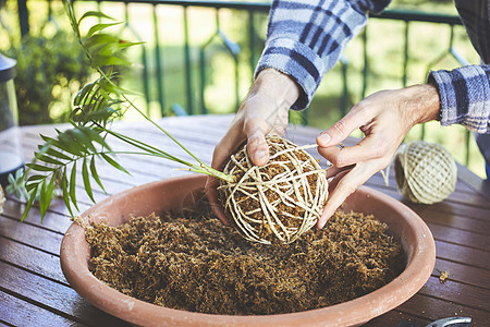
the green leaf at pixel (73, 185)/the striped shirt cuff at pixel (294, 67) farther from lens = The striped shirt cuff.
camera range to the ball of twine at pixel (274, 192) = 33.8in.
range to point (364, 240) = 36.8in.
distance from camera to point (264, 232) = 34.5in.
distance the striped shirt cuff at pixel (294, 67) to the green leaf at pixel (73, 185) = 14.1in.
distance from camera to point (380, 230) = 37.6in.
